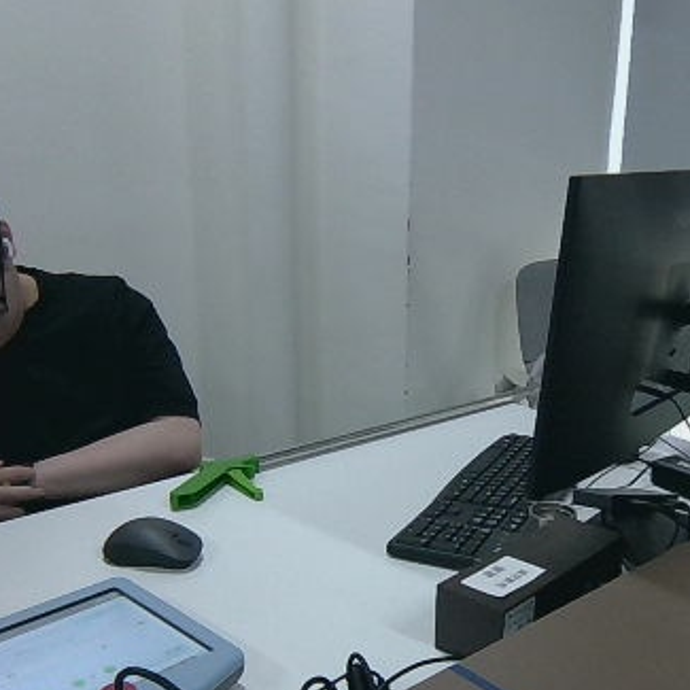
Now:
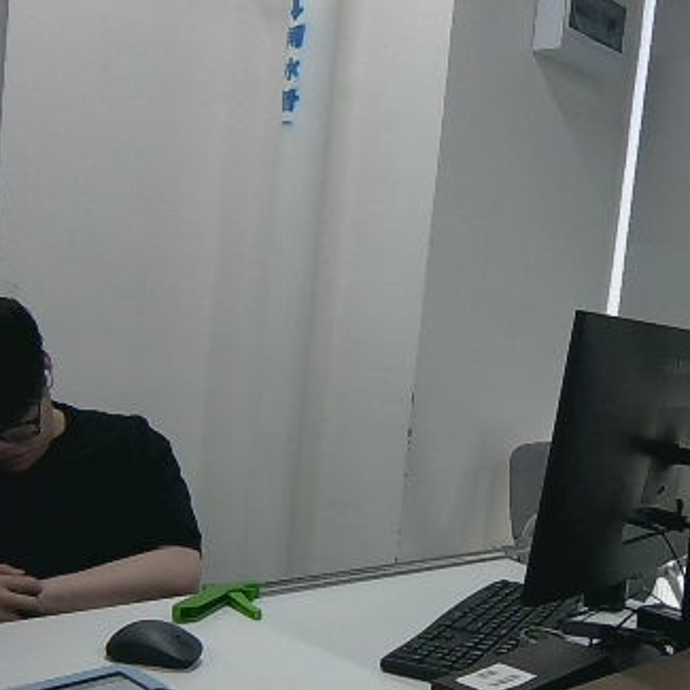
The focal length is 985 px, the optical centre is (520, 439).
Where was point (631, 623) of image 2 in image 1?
[645, 480]
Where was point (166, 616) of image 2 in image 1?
[164, 508]
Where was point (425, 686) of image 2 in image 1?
[432, 581]
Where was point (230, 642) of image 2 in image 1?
[231, 531]
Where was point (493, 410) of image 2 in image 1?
[496, 229]
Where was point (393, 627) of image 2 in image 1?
[399, 501]
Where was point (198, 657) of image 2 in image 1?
[198, 554]
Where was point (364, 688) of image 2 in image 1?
[369, 582]
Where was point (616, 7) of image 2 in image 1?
out of view
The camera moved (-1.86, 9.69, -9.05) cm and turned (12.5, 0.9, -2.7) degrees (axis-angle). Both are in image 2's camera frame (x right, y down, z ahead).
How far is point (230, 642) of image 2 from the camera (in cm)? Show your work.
In image 1: (231, 531)
Lens distortion: small
Without the rotation = (231, 531) rotated by (-12.5, -0.9, 2.7) degrees = (191, 742)
Parallax in y = 742 - 642 = 100 px
Pixels from centre = 742 - 439 = 303 px
Depth = (focal length × move down - pixels from centre × move ahead) / parallax = (985 × 9.69 - 303 × (-9.05)) / 100 = (9544.65 - (-2742.15)) / 100 = 12286.8 / 100 = 122.9 cm
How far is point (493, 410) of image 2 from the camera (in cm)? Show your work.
In image 1: (496, 229)
Lens distortion: small
Without the rotation = (496, 229) rotated by (-12.5, -0.9, 2.7) degrees = (486, 446)
Parallax in y = 446 - 410 = 36 px
Pixels from centre = 446 - 439 = 7 px
Depth = (focal length × move down - pixels from centre × move ahead) / parallax = (985 × 9.69 - 7 × (-9.05)) / 36 = (9544.65 - (-63.35)) / 36 = 9608 / 36 = 266.9 cm
